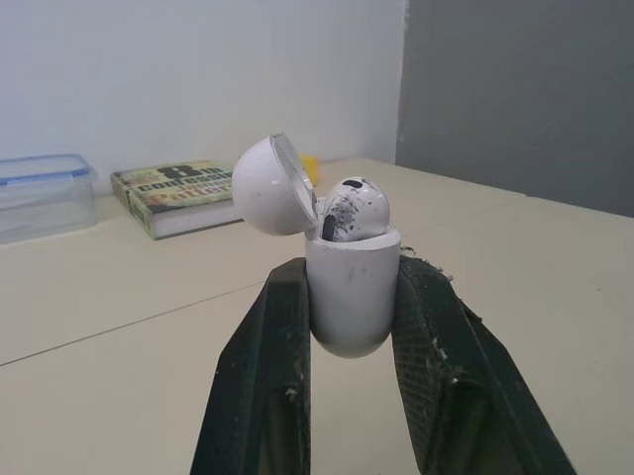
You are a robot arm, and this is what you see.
The direct distance between pixel 328,334 and the white earbud case @ 348,288 works out to 0.012 meters.
Measured from the camera, the farther of pixel 148,221 and the white earbud case @ 348,288 is pixel 148,221.
The picture puts pixel 328,334 at a depth of 0.082 meters.
